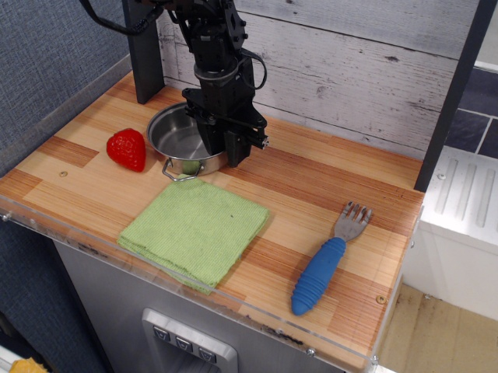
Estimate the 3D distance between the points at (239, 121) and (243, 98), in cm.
2.9
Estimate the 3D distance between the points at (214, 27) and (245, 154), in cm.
13.7
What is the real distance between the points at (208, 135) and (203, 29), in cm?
11.6
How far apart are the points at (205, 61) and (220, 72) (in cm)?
1.6
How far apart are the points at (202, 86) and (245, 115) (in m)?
0.047
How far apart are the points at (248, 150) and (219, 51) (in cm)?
12.2
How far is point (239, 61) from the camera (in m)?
0.423
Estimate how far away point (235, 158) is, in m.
0.471
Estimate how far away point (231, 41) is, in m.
0.391
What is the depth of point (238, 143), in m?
0.452
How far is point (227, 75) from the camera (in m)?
0.409
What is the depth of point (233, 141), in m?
0.451
